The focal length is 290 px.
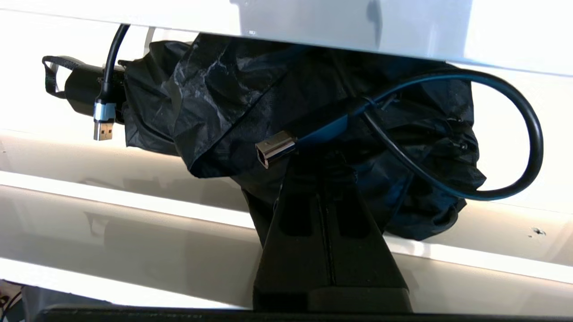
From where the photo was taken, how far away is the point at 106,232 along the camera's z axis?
185 mm

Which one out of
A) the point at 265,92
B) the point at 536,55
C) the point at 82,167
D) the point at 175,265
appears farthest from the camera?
the point at 82,167

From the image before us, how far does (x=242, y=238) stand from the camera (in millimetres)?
190

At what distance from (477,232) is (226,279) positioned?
168 mm

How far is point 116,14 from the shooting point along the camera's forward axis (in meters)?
0.086

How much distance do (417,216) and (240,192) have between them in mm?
124

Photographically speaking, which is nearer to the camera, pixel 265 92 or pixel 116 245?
pixel 265 92

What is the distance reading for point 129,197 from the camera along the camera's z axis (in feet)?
0.673

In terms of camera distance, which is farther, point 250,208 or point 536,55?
point 250,208

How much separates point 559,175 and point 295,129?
216mm

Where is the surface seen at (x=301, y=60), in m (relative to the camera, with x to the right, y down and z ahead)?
(0.006, -0.045, 0.126)

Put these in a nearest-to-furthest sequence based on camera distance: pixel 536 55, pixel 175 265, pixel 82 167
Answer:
1. pixel 536 55
2. pixel 175 265
3. pixel 82 167

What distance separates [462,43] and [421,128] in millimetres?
62

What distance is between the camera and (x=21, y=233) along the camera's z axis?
178 mm

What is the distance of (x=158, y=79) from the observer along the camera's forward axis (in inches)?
6.85

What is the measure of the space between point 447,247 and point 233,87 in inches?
6.32

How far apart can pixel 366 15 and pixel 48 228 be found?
0.723ft

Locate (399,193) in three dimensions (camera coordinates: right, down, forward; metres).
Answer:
(0.051, 0.014, 0.129)

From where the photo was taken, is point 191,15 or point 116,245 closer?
point 191,15

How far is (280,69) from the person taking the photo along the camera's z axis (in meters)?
0.126

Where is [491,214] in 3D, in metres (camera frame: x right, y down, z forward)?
(0.153, 0.039, 0.214)

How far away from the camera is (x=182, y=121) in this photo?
5.40 inches

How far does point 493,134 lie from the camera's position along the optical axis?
20.5 centimetres
